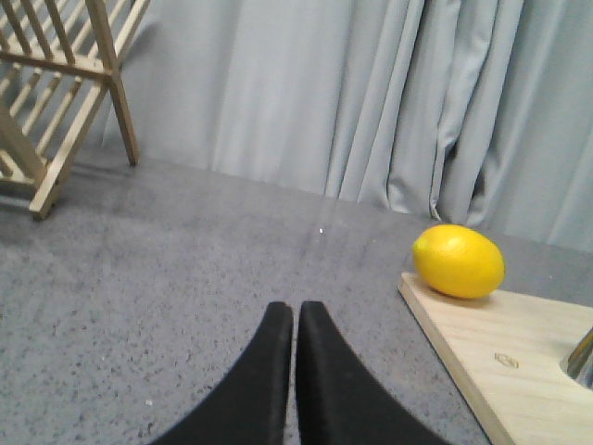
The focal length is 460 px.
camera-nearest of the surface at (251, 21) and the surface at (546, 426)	surface at (546, 426)
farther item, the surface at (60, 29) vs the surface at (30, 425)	surface at (60, 29)
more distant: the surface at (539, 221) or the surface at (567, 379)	surface at (539, 221)
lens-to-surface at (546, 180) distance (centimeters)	80
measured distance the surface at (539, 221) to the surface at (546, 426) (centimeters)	62
